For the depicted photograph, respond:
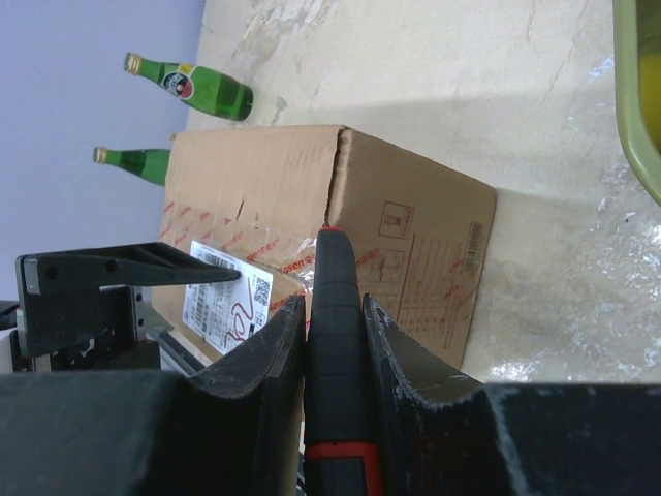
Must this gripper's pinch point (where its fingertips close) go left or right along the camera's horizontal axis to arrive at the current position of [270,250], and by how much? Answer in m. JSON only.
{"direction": "left", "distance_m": 0.043}

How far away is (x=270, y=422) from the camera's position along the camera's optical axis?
6.5 centimetres

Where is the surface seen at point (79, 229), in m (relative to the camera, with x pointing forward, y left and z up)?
(0.784, 0.507, 0.048)

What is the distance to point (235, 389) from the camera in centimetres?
6.8

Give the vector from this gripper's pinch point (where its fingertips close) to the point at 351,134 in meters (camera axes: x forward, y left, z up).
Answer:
(0.074, -0.009, 0.084)

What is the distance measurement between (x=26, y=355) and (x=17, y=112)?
0.664 metres

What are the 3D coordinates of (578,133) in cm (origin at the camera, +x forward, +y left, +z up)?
(30.8, -18.4, 9.2)

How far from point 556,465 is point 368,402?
0.242ft

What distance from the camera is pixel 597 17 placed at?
0.304 meters

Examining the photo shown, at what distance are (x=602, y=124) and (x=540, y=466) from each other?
33.9 centimetres

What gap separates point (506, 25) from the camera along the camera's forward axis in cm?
35.6

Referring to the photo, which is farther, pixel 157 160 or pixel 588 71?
pixel 157 160

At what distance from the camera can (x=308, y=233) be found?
23.3cm

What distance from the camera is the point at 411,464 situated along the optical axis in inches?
2.53

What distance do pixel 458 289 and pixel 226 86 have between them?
497 mm

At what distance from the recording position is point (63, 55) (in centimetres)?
72.2

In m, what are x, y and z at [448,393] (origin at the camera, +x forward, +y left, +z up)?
(0.065, -0.018, -0.022)

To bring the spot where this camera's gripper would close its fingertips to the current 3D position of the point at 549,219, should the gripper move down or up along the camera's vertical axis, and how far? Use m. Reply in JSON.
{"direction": "up", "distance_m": 0.045}

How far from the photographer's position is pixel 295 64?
1.919 ft

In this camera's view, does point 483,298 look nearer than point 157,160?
Yes

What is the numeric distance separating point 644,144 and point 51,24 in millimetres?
909

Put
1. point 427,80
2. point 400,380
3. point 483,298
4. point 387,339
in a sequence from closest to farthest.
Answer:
point 400,380 < point 387,339 < point 483,298 < point 427,80

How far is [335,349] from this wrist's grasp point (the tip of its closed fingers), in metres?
0.039

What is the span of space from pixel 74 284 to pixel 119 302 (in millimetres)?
64

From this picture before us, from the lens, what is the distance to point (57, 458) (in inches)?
1.19

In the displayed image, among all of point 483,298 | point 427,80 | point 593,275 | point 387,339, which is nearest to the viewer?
point 387,339

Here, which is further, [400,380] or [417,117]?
[417,117]
